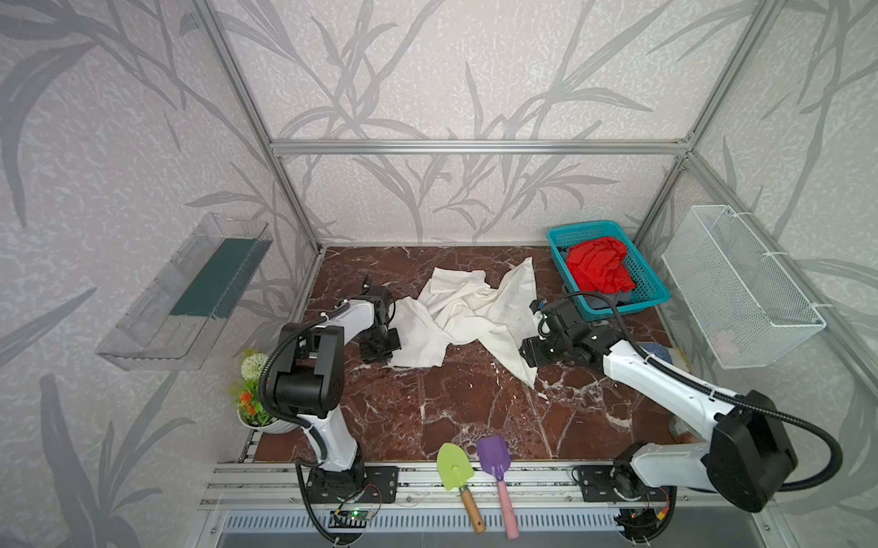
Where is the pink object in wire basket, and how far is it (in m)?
(722, 345), 0.751 m
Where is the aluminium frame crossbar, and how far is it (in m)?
(655, 147), 0.974 m
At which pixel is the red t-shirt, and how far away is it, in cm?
(596, 267), 103.1 cm
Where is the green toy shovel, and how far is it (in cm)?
(455, 471), 76.3 cm
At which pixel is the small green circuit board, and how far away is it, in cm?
(350, 519), 72.1 cm
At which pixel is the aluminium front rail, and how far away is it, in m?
(225, 485), 0.763 m
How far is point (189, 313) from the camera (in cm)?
65.3
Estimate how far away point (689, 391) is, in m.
0.47
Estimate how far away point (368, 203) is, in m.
1.15
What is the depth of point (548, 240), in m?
1.12
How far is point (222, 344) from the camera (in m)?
0.81
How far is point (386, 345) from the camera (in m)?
0.85
